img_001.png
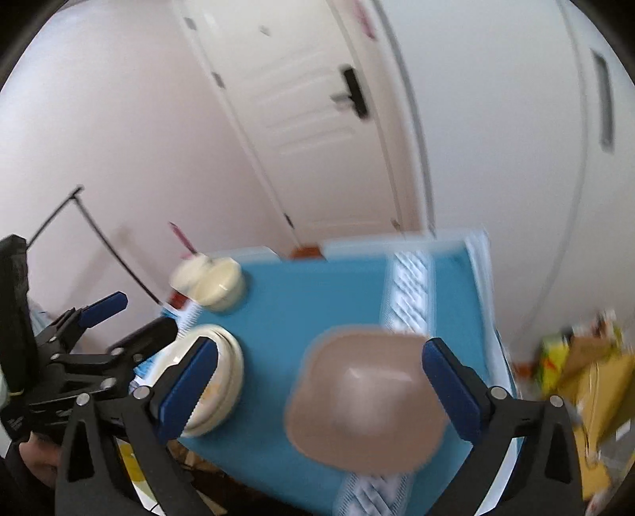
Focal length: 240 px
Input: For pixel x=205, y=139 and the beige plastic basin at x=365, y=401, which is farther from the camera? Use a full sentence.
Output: Comparing pixel x=205, y=139 with the beige plastic basin at x=365, y=401, the object at greater depth is pixel x=205, y=139.
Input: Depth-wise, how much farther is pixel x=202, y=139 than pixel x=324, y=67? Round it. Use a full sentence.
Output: The difference in camera distance, pixel x=202, y=139 minus pixel x=324, y=67, is 18cm.
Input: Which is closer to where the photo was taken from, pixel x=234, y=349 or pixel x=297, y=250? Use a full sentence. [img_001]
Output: In the comparison between pixel x=234, y=349 and pixel x=297, y=250, the closer to the camera is pixel x=234, y=349.
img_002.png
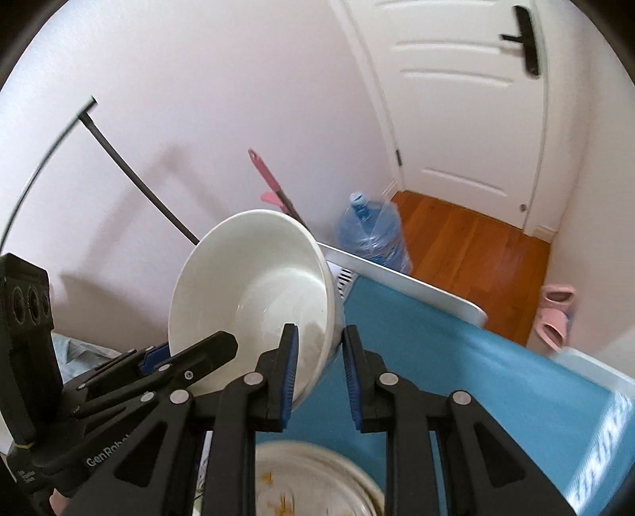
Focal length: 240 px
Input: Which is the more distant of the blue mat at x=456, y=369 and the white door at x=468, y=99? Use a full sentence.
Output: Ranking the blue mat at x=456, y=369 and the white door at x=468, y=99 by depth, the farther comes out as the white door.
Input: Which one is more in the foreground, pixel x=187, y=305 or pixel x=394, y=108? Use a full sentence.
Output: Comparing pixel x=187, y=305 with pixel x=394, y=108, the nearer to the camera is pixel x=187, y=305.
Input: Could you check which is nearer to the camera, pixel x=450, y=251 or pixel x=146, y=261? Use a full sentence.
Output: Checking pixel x=450, y=251 against pixel x=146, y=261, the one with less depth is pixel x=146, y=261.
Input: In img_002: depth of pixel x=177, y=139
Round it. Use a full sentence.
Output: Pixel x=177, y=139 has a depth from the camera of 52cm.
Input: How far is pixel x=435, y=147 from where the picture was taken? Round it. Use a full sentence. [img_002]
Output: Pixel x=435, y=147 sits 96cm from the camera.
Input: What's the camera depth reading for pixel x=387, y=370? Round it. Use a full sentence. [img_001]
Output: The z-distance from the camera to pixel x=387, y=370 is 25cm.
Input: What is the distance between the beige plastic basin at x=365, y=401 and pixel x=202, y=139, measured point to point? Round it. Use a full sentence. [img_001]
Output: A straight line from the beige plastic basin at x=365, y=401 to pixel x=202, y=139 would be 128cm long.
